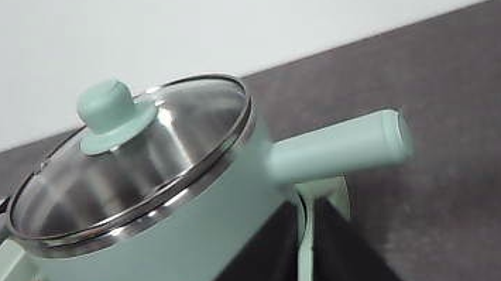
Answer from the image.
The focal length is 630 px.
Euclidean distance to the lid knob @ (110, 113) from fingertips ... 265 mm
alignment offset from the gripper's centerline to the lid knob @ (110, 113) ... left 110 mm / down 84 mm
